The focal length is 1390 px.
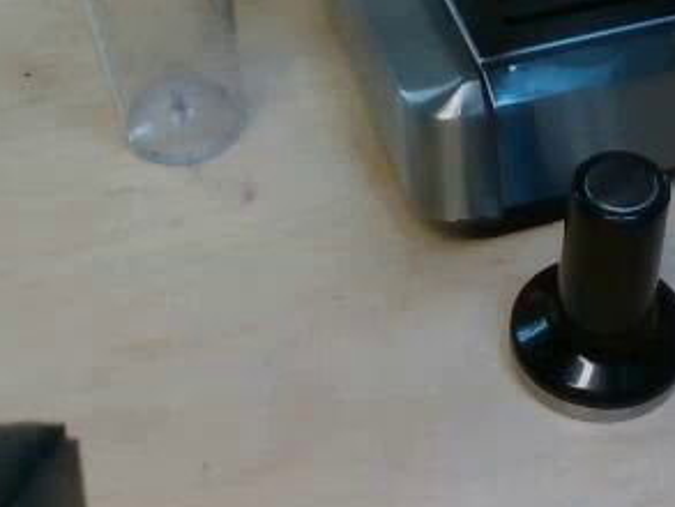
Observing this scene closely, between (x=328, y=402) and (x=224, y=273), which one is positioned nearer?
(x=328, y=402)

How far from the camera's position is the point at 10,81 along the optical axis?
47.9cm

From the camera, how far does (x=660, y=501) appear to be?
0.363 meters

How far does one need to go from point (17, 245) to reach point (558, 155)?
0.167m

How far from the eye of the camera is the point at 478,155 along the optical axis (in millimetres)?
392

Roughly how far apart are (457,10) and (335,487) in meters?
0.142

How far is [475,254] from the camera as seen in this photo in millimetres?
419

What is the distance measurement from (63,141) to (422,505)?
178 mm

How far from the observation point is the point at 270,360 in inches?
15.68

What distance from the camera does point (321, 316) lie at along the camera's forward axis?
0.407 meters

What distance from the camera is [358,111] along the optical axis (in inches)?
18.13

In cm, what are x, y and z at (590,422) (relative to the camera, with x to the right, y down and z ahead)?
(6.9, 4.6, 37.9)

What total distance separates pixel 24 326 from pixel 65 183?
0.056 m

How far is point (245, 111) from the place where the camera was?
45.8cm

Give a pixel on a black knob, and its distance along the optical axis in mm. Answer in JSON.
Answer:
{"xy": [602, 316], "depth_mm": 365}

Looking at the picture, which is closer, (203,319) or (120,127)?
(203,319)

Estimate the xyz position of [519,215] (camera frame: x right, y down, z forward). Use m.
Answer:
(0.056, -0.012, 0.427)

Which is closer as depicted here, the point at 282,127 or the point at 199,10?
the point at 199,10
